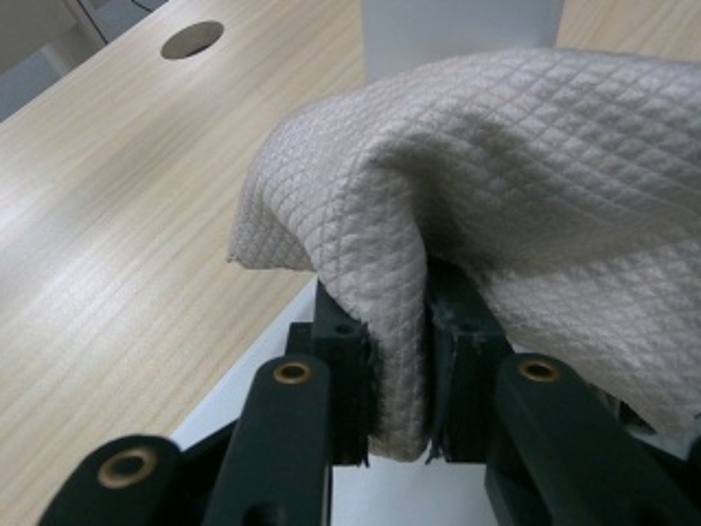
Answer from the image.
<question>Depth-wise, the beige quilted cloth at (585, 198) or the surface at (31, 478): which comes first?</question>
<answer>I'd say the beige quilted cloth at (585, 198).</answer>
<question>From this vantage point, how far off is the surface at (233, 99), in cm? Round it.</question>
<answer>28 cm, roughly.</answer>
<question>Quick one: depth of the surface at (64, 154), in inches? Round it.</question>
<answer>12 in or so.</answer>
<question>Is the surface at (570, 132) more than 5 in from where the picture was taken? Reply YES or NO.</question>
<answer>NO.</answer>
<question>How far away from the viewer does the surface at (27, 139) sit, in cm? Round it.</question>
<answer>It's roughly 32 cm from the lens.</answer>
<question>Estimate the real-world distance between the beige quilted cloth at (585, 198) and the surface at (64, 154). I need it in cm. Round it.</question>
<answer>About 31 cm apart.</answer>
